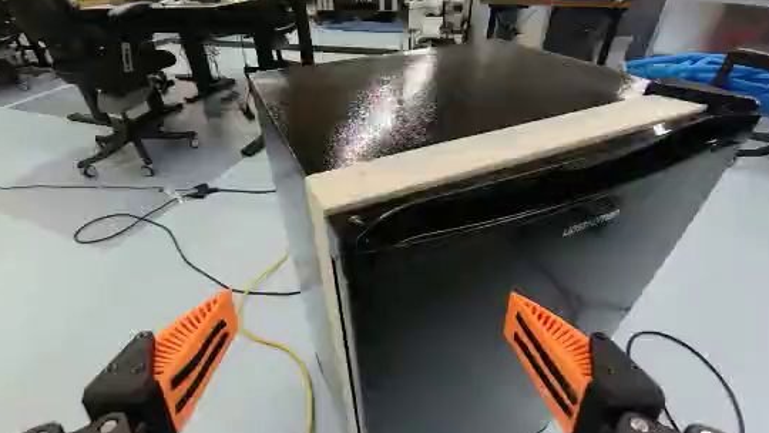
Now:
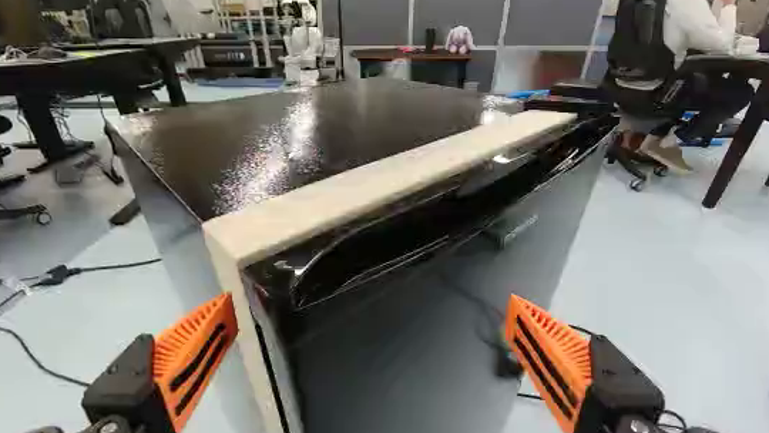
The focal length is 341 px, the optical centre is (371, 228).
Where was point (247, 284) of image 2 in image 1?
[328, 228]
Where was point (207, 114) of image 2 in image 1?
[328, 76]
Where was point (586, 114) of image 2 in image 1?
[721, 107]
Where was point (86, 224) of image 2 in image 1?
[225, 151]
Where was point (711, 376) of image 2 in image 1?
out of view
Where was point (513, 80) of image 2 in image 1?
[681, 38]
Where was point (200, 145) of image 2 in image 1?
[316, 106]
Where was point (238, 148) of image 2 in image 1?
[345, 112]
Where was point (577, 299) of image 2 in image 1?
[688, 311]
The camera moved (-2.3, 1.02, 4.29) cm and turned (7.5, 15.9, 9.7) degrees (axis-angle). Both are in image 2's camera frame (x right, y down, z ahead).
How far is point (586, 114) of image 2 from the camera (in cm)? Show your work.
Match in image 1: (721, 107)
Lens distortion: too large to triangulate
Depth by eye ≈ 40.6 cm
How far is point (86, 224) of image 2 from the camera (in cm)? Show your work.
Match in image 1: (225, 151)
Lens distortion: small
Corrected for the turn = (225, 151) rotated by (-7.5, -15.9, -9.7) degrees = (89, 226)
Parallax in x = 89 − 86 = 3 px, too small to triangulate
Depth by eye ≈ 176.6 cm
